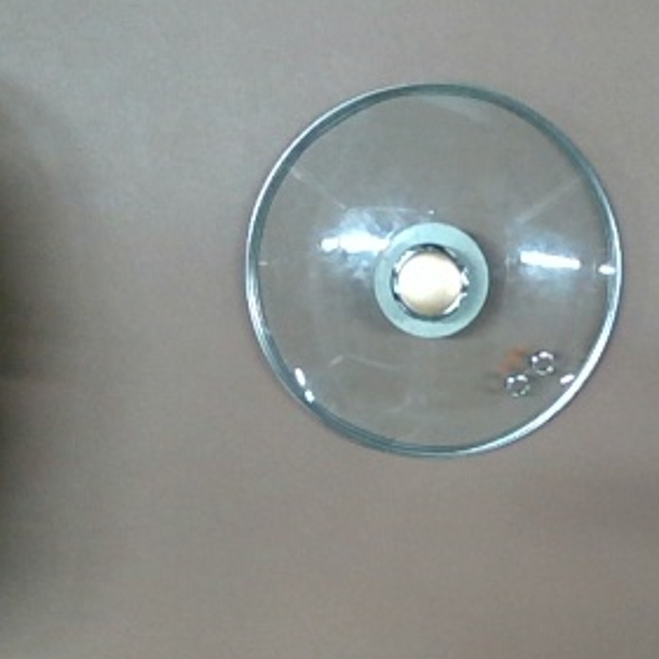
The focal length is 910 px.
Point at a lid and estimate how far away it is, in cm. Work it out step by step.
Location: (435, 245)
Edge pixels: (247, 269), (620, 269)
Span in pixels = 620 - 247 = 373 px
True span ≈ 24.1 cm
Depth = focal length * true span / span in pixels = 910 * 24.1 / 373 = 58.8 cm
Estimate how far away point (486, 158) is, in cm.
57.5
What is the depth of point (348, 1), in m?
0.56
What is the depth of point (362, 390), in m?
0.61
